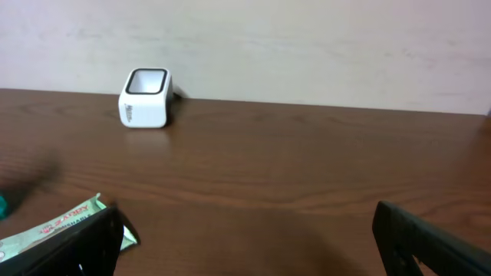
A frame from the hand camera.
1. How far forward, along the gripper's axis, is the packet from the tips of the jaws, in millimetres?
approx. 89 mm
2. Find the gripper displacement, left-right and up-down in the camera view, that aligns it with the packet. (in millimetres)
205 mm left; 109 mm down
